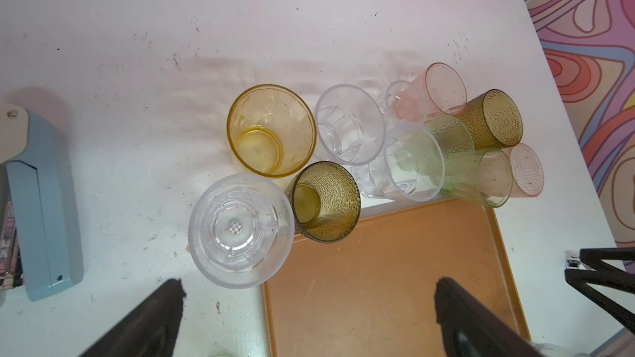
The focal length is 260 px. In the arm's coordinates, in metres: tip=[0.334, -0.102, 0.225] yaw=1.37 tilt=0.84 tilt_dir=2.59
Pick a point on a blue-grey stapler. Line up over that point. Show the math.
Blue-grey stapler: at (17, 237)
Spot straight below the gripper: (237, 258)
Gap right in the picture ~ -0.172 m
Gap up in the picture ~ 0.021 m
Picture right, in the arm's axes = (cos(yaw), sin(yaw)) = (cos(1.37), sin(1.37)) = (0.199, 0.980)
Picture up, in the arm's axes = (-sin(yaw), cos(yaw)) = (-0.980, 0.199)
Move = gap right * picture right + gap up * picture up = -0.172 * (0.199, 0.980) + 0.021 * (-0.980, 0.199) = (-0.055, -0.164) m
New position = tip + move = (0.334, -0.102) + (-0.055, -0.164) = (0.279, -0.266) m
Length of the move = sqrt((-0.055)**2 + (-0.164)**2) = 0.173 m
Already lined up (within 0.02 m)? 0.173 >= 0.02, so no
